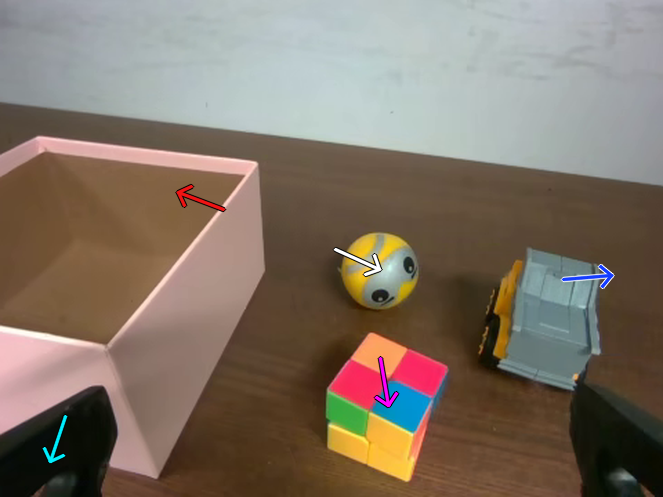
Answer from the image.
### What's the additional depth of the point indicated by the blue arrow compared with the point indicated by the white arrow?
8.4 centimetres.

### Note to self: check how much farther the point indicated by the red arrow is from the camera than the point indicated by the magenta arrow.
12.7 centimetres.

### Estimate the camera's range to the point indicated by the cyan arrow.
7.5 centimetres.

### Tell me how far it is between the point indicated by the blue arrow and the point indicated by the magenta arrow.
29.2 centimetres.

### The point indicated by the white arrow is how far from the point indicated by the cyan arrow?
26.0 centimetres.

